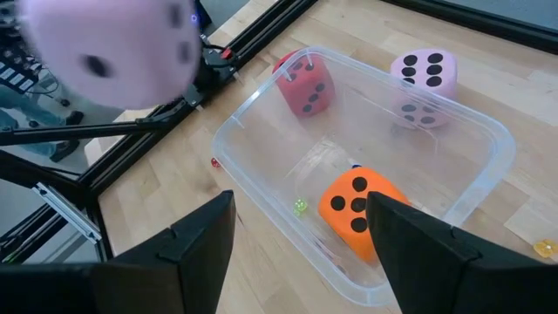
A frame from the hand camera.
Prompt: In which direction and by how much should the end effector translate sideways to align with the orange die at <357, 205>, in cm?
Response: 7.5 cm right

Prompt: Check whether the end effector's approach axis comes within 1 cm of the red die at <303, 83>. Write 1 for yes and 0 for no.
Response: 0

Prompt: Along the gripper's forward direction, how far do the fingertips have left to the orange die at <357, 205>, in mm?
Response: 173 mm

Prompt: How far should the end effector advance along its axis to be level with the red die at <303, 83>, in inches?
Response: 12.8 in

